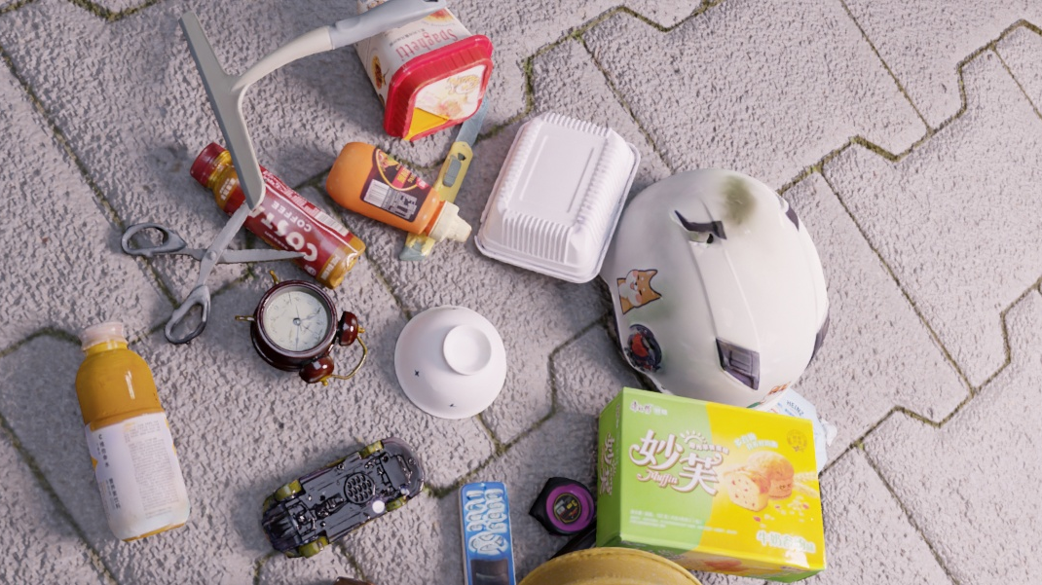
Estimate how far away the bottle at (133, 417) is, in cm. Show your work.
Edges: (98, 323), (156, 533)
True size across the line of sight ≈ 19.0 cm
Size in pixels = √((156 - 98)² + (533 - 323)²) = 218 px
Focal length ≈ 890 px
Depth = focal length · true size / size in pixels = 890 · 19.0 / 218 = 77.6 cm
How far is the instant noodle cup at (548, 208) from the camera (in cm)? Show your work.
Edges: (586, 121), (530, 270)
True size across the line of sight ≈ 16.4 cm
Size in pixels = √((586 - 530)² + (270 - 121)²) = 159 px
Depth = focal length · true size / size in pixels = 890 · 16.4 / 159 = 91.8 cm
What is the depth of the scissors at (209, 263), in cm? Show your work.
Edges: (174, 344), (296, 252)
True size across the line of sight ≈ 14.1 cm
Size in pixels = √((296 - 174)² + (344 - 252)²) = 153 px
Depth = focal length · true size / size in pixels = 890 · 14.1 / 153 = 82.0 cm
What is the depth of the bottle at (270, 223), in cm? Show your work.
Edges: (197, 156), (352, 268)
True size across the line of sight ≈ 18.4 cm
Size in pixels = √((352 - 197)² + (268 - 156)²) = 191 px
Depth = focal length · true size / size in pixels = 890 · 18.4 / 191 = 85.7 cm
